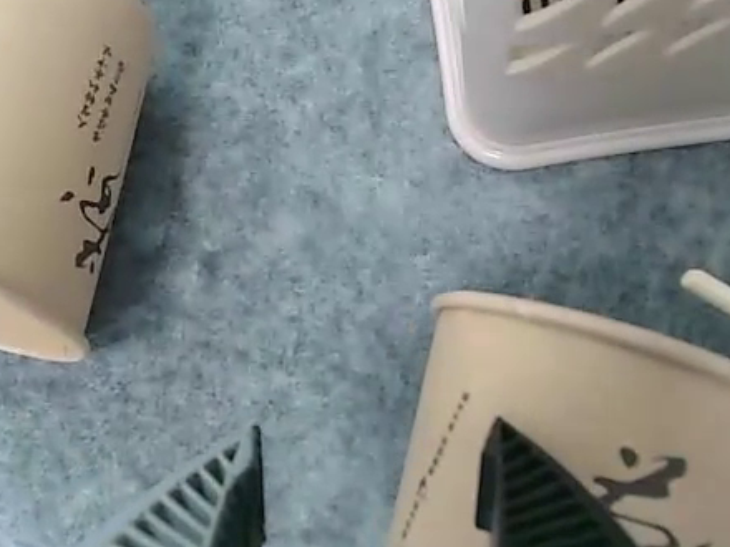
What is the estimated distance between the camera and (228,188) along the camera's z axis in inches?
7.78

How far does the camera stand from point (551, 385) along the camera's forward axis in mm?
113

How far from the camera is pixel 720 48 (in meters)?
0.147

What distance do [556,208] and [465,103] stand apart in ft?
0.111

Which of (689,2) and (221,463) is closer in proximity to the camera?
(221,463)

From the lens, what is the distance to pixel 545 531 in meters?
0.094

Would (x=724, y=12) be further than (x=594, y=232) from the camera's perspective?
No

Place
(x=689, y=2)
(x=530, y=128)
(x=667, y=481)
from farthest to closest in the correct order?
(x=530, y=128) → (x=689, y=2) → (x=667, y=481)

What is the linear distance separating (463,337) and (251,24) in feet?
0.404

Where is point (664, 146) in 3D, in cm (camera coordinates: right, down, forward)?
(7.1, -3.0, 18.4)

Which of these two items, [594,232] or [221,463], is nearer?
[221,463]

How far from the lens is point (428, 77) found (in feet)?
0.650

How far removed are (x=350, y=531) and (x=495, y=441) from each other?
0.074 meters

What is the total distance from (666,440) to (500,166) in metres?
0.097

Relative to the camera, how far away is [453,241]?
0.187 m

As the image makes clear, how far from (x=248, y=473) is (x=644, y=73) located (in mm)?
111

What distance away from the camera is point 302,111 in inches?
7.88

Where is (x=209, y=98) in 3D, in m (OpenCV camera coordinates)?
(-0.042, -0.047, 0.204)

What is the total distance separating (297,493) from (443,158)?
0.298 ft

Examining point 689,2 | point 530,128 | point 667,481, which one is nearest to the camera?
point 667,481

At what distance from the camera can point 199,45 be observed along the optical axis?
209 millimetres

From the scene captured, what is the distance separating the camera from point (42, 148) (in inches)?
6.16

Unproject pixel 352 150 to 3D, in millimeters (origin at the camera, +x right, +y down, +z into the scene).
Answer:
(-3, -32, 196)
